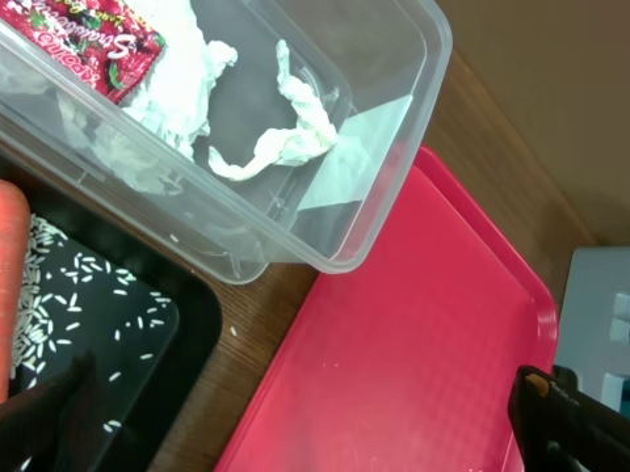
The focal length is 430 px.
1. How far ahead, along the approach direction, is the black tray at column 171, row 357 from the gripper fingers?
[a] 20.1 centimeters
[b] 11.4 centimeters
b
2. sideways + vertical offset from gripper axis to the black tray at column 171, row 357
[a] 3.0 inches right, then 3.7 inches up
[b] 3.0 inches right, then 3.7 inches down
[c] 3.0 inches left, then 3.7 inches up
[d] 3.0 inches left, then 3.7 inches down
d
